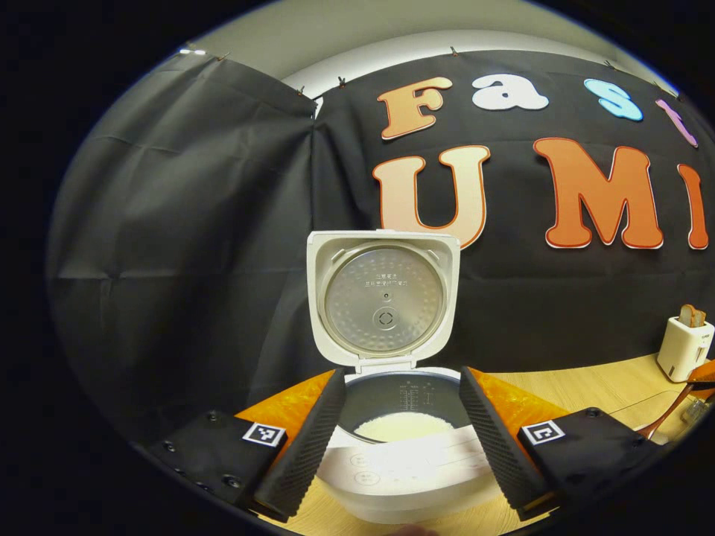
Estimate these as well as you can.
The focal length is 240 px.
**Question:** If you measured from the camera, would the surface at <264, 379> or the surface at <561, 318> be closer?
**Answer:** surface at <561, 318>

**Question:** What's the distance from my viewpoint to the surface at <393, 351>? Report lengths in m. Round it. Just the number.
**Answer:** 0.39

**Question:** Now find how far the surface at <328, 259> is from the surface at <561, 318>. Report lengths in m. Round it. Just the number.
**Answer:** 0.55

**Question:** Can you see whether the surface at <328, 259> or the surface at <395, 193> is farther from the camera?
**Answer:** surface at <395, 193>

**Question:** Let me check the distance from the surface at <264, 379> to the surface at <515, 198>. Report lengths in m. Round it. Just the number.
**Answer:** 0.88

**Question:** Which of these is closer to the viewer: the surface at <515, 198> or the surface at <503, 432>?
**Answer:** surface at <503, 432>

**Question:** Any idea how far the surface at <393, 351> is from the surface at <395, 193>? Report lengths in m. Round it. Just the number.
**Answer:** 0.47

